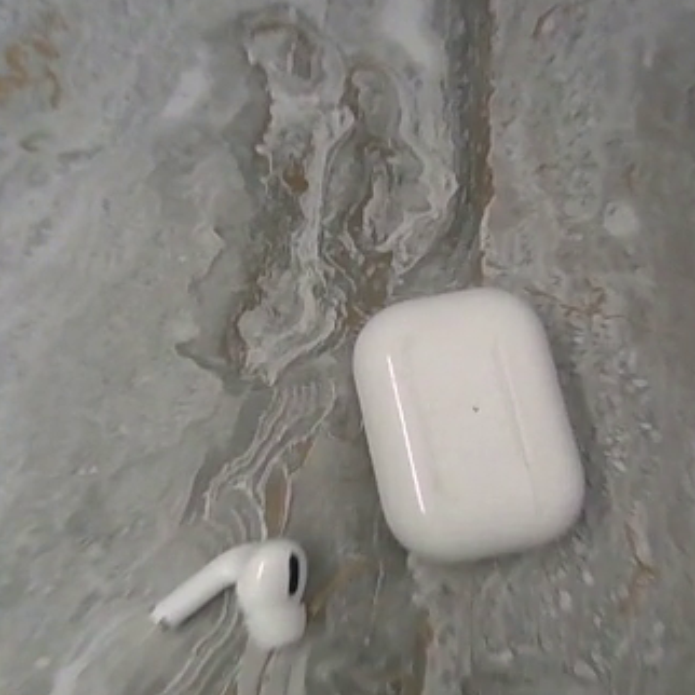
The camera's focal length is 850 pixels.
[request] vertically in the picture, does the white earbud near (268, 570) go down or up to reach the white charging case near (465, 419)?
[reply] up
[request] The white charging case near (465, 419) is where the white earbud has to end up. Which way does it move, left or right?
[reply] right
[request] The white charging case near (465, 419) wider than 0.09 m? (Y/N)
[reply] N
